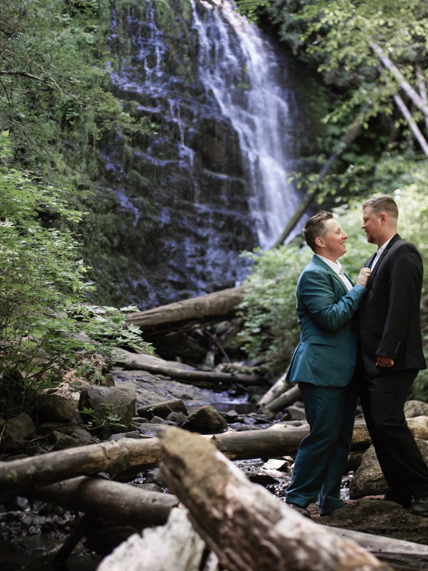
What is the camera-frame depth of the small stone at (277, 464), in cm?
624.2
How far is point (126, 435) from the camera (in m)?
5.387
